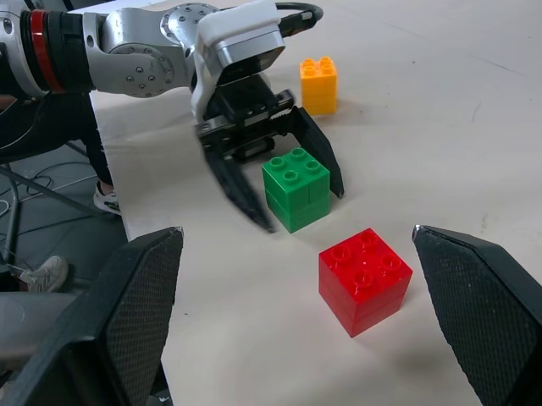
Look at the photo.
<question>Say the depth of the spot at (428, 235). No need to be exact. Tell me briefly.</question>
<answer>I'd estimate 10 cm.</answer>
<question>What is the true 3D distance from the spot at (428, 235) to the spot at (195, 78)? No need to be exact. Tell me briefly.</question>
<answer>roughly 21 cm</answer>
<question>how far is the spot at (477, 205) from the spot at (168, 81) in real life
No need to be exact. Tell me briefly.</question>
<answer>About 24 cm, straight-line.</answer>
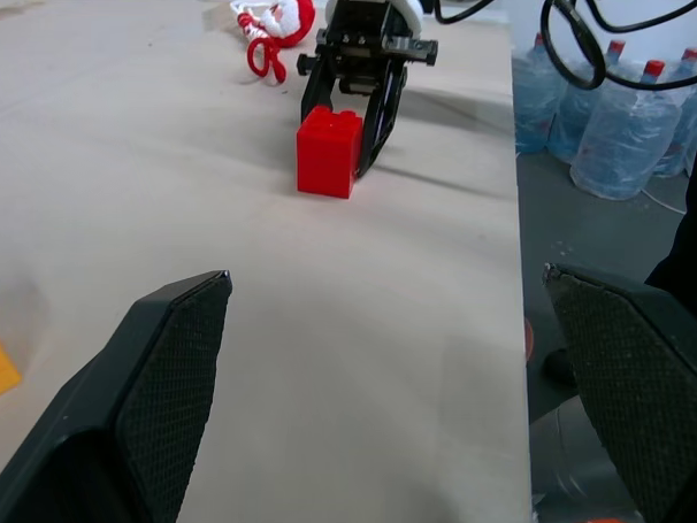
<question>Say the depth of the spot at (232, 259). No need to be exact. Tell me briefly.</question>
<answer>I'd estimate 22 cm.</answer>
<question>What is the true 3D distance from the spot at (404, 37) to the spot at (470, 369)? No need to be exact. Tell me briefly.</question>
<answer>roughly 21 cm</answer>
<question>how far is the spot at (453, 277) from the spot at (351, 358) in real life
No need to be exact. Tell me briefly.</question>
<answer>About 7 cm, straight-line.</answer>
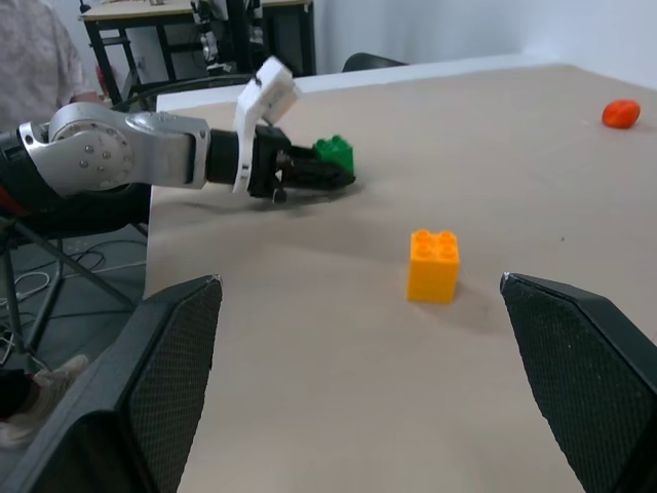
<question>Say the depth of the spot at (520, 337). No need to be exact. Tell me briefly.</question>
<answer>I'd estimate 9 cm.</answer>
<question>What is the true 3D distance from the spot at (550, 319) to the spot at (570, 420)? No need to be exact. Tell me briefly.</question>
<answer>roughly 2 cm</answer>
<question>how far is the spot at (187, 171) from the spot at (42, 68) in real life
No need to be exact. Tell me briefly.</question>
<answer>About 104 cm, straight-line.</answer>
